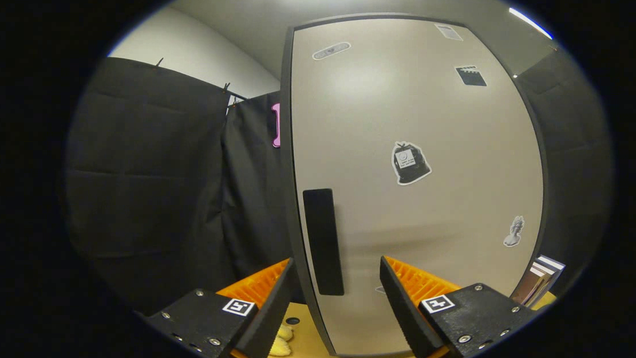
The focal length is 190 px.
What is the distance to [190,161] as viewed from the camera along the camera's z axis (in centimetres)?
83.1

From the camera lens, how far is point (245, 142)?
3.521 ft

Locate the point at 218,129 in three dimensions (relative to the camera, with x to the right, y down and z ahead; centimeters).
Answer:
(-64.8, -35.9, 105.6)

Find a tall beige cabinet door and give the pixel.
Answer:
[415,155]

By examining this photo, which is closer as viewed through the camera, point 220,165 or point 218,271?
point 218,271

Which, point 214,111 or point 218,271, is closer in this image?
point 218,271

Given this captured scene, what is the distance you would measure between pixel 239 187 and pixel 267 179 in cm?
16.9

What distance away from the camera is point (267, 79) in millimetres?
2216

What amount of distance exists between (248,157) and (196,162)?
315 mm

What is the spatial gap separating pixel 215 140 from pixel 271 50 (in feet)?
5.815

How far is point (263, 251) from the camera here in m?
0.882

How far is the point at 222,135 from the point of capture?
3.531 feet

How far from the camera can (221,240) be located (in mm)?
852

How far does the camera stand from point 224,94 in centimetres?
112.2

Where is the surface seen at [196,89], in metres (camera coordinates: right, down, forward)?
(-0.792, -0.641, 0.864)

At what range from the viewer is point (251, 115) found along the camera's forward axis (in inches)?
44.58

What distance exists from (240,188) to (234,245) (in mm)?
357
